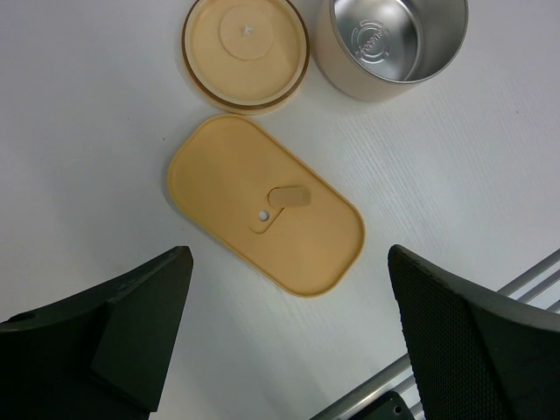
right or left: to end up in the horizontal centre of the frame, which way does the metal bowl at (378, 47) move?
left
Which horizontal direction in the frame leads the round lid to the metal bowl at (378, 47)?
right
